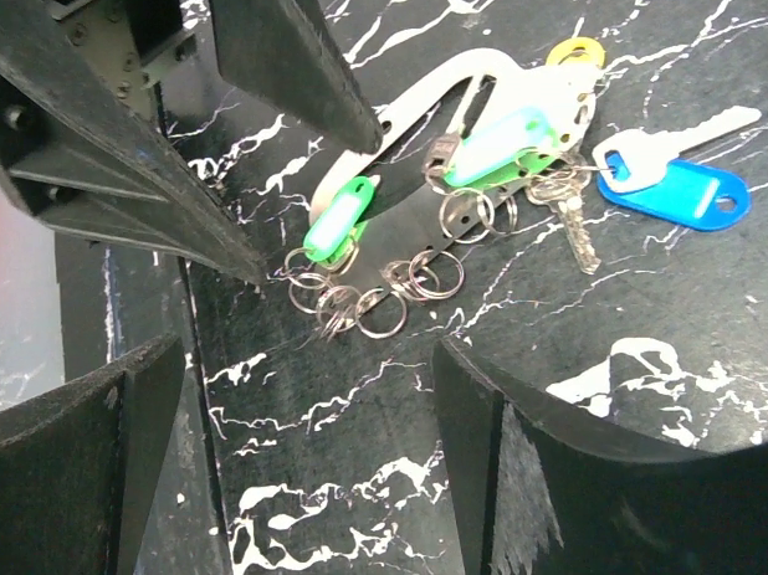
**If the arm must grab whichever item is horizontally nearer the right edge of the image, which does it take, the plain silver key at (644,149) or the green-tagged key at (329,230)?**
the plain silver key

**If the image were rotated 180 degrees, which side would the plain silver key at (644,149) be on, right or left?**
left

